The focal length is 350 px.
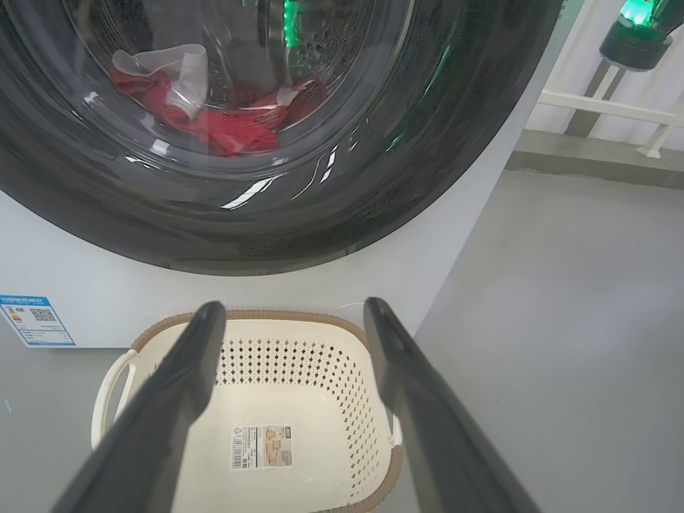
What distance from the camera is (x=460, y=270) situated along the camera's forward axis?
2.867 feet

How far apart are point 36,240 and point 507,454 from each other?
686mm

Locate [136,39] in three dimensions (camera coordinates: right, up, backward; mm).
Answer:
(-193, 206, -312)

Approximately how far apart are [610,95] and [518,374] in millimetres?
1174

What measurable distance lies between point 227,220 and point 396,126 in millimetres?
190

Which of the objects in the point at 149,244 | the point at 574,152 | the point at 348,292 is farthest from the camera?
the point at 574,152

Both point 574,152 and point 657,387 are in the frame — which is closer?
point 657,387

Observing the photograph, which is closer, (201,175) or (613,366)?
(201,175)

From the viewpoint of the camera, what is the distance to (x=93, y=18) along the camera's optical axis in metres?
0.273

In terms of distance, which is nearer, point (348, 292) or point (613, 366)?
point (348, 292)

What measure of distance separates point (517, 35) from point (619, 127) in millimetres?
1454

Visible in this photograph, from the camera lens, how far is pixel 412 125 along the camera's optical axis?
1.081 ft

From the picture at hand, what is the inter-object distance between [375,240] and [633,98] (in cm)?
145.3

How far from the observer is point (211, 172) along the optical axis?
1.171ft

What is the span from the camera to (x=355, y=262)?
16.84 inches

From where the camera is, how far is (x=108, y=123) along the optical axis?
0.317 meters

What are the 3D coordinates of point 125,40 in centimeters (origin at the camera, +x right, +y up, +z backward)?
(-19.8, 20.0, -30.2)

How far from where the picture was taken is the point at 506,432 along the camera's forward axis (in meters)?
0.567

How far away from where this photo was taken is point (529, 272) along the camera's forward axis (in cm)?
94.3

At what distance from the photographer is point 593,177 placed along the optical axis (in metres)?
1.350

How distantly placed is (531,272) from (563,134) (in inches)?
29.59

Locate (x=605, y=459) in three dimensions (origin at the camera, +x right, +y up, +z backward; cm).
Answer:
(42.9, -33.2, -57.3)

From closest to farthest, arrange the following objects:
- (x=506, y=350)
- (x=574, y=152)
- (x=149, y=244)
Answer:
1. (x=149, y=244)
2. (x=506, y=350)
3. (x=574, y=152)
